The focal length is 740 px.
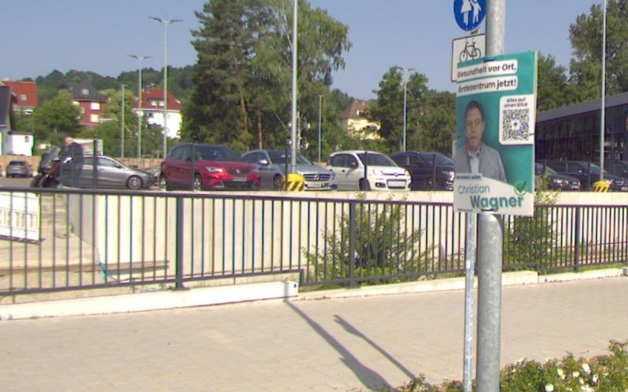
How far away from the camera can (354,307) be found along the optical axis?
9.07 metres

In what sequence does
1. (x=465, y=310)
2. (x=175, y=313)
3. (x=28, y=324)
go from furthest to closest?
(x=465, y=310) > (x=175, y=313) > (x=28, y=324)

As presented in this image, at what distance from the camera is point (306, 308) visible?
900cm

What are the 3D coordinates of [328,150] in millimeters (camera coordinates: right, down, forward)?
(451, -1181, 20160)

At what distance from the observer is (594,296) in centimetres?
1048

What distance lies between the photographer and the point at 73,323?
25.6 ft

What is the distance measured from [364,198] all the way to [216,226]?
343 inches

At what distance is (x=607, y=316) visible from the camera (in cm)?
891

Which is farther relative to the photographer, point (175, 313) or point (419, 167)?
point (419, 167)

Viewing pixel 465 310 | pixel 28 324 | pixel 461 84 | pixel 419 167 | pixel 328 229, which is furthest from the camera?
pixel 419 167

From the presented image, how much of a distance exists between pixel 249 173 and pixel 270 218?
190 centimetres

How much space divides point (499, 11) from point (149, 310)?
5.94 m

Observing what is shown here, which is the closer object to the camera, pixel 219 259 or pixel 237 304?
pixel 237 304

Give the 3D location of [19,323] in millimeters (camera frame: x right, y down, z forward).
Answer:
(-2873, 1217, 7796)

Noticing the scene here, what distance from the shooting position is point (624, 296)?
10.6m

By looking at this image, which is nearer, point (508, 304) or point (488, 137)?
point (488, 137)

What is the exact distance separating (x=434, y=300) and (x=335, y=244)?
21.7 feet

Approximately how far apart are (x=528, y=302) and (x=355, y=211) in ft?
8.77

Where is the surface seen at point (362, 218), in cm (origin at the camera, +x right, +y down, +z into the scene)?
(71, 31, 1039)

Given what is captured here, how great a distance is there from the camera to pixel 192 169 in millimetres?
20789

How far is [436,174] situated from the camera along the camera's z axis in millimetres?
22114

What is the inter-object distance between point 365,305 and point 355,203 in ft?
5.14

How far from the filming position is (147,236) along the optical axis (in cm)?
1761
